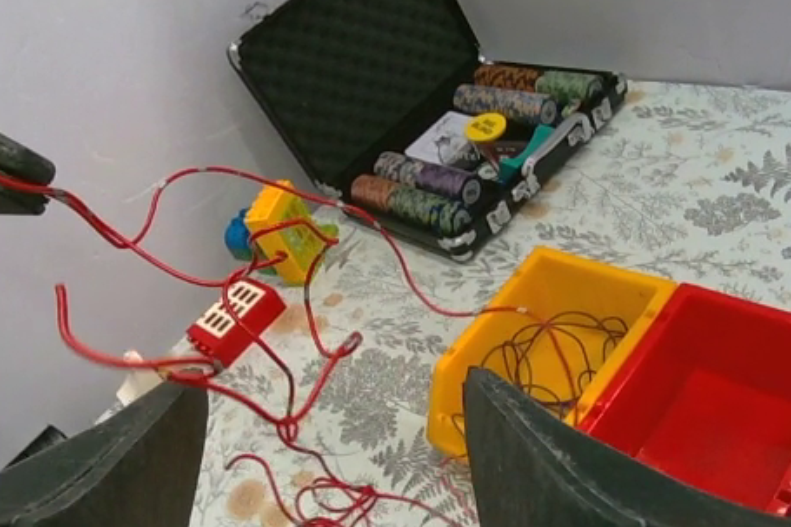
(1) If someone slid the red bin at (722, 414) over to the yellow bin at (600, 279), would it travel up or down in the frame?
Solution: up
(2) To bring the yellow bin at (600, 279) to the red bin at (722, 414), should the robot move it toward the left or the right side of the image?
Solution: right
